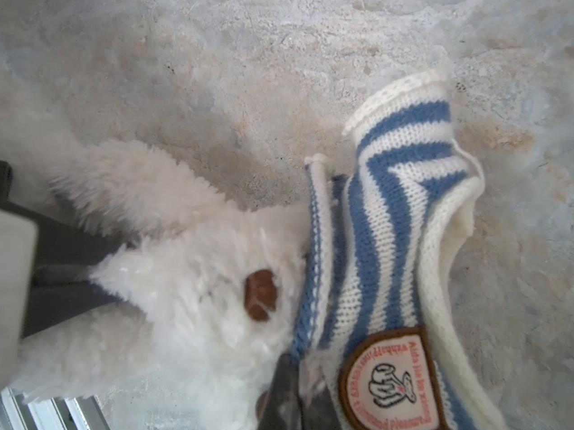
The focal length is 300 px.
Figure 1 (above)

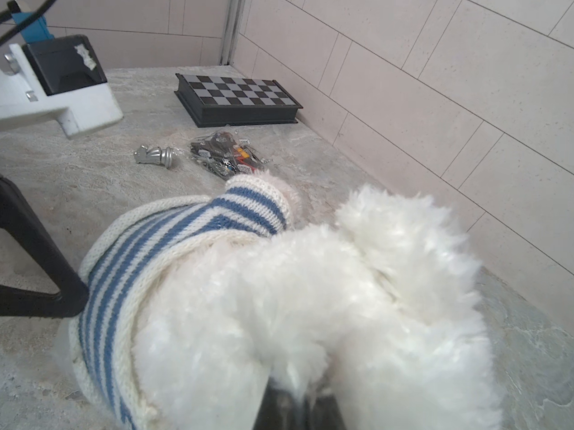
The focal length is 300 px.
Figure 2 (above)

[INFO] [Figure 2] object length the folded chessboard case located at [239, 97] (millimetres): 260
